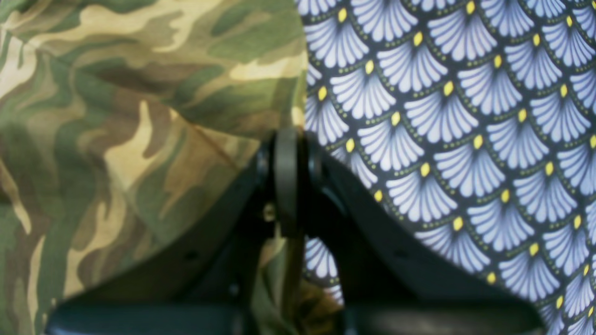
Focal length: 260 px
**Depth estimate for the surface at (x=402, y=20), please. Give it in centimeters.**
about 12.3 cm

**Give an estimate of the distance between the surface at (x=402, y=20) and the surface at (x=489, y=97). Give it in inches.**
about 2.2 in

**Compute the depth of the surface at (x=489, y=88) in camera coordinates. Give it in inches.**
about 4.9 in

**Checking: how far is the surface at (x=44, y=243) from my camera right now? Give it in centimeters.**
about 11.0 cm

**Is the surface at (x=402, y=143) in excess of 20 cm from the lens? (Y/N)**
N

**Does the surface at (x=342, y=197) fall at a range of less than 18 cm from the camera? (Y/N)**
Y

